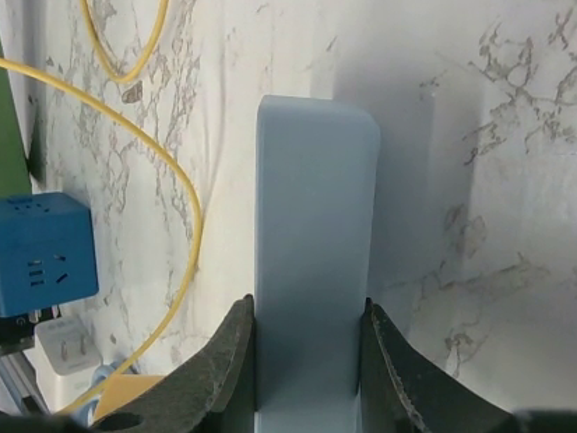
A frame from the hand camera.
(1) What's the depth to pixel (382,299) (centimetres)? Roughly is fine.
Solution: ~16 centimetres
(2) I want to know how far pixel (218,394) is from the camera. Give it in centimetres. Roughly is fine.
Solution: ~9 centimetres
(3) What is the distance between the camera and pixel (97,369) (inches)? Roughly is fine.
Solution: ~15 inches
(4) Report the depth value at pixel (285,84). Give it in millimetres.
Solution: ~180 millimetres
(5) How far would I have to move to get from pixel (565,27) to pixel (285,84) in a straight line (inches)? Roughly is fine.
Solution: ~4 inches
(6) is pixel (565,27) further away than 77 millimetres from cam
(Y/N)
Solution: Y
